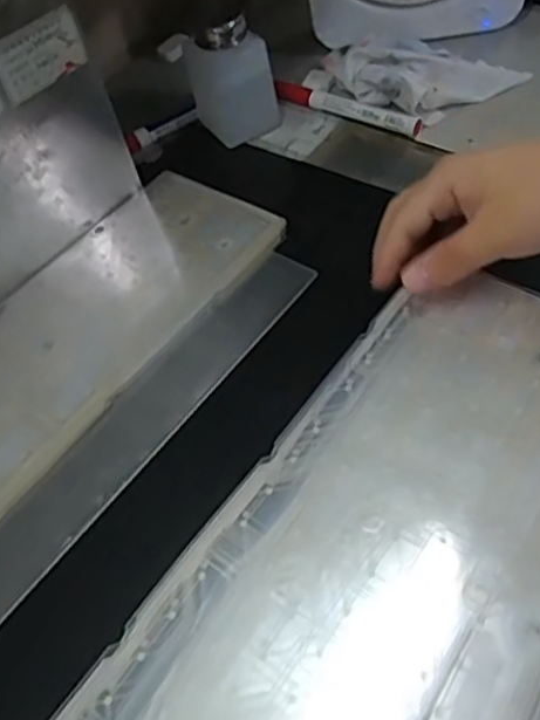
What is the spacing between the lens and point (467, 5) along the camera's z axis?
23.58 inches

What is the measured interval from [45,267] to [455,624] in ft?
1.17

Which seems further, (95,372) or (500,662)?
(95,372)

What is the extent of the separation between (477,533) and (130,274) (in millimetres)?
288

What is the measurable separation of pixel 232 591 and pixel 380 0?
503 millimetres

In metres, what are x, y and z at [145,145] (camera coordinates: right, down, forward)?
(-0.103, -0.178, 0.587)

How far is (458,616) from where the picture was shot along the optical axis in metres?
0.31

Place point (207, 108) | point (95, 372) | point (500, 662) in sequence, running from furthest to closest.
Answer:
point (207, 108) → point (95, 372) → point (500, 662)

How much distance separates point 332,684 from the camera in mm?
308

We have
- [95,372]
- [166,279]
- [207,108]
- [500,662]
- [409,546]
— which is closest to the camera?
[500,662]

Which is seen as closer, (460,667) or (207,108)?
(460,667)

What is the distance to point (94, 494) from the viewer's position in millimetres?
408

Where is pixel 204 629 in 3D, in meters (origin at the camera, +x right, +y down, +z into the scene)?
(-0.026, 0.111, 0.330)

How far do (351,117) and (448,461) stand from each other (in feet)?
1.08

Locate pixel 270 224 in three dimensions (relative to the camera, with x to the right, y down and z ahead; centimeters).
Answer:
(0.0, -9.6, 50.0)

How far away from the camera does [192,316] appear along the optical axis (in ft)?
1.54

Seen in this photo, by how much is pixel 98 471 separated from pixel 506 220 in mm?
258

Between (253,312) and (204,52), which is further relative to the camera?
(204,52)

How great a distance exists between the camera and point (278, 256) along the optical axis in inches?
19.24

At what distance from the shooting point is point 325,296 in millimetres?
469

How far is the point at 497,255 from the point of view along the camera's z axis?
0.38m

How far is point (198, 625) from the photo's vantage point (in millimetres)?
332

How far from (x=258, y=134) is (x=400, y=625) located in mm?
396
